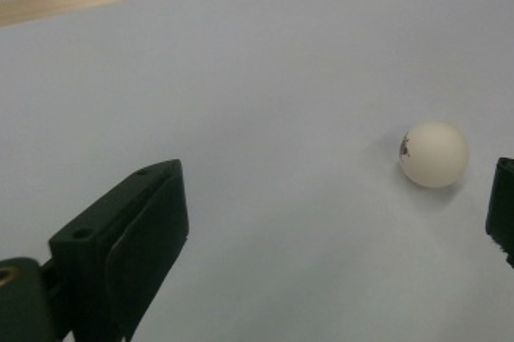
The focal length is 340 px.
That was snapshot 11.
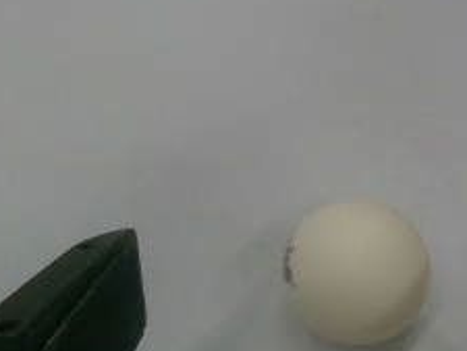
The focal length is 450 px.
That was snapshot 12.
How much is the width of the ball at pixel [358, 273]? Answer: 0.037 m
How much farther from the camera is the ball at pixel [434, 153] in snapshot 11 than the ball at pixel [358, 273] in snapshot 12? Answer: 0.082 m
